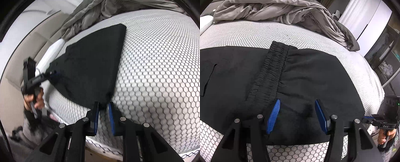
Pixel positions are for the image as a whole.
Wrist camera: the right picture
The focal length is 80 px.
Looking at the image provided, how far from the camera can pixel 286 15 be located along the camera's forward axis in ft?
1.53

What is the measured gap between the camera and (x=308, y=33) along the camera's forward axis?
587mm

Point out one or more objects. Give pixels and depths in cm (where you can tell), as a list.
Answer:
- wardrobe [389, 49]
- ribbed waistband [272, 71]
- crumpled grey duvet [286, 14]: 45.9 cm
- honeycomb mattress [259, 34]: 33.7 cm
- white pillow [201, 26]

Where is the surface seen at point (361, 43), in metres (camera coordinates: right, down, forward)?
(2.103, -1.293, 1.978)

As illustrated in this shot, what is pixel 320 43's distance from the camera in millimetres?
536

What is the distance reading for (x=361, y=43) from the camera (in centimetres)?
199.4

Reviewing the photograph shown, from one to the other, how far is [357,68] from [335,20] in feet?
2.06

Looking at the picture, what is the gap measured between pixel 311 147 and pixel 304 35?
1.994 feet

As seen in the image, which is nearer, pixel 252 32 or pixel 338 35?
pixel 252 32

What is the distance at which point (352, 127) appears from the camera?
0.06 metres

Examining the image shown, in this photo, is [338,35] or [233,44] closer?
[233,44]

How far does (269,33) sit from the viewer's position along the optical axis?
37.3cm

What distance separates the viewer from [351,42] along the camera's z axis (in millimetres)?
710

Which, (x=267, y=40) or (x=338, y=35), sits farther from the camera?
(x=338, y=35)

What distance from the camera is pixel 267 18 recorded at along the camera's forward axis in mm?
423

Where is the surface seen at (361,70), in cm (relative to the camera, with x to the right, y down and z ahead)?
(58.4, -10.3, 60.2)

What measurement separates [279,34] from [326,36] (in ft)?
1.78

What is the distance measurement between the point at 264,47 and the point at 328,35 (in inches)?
25.65
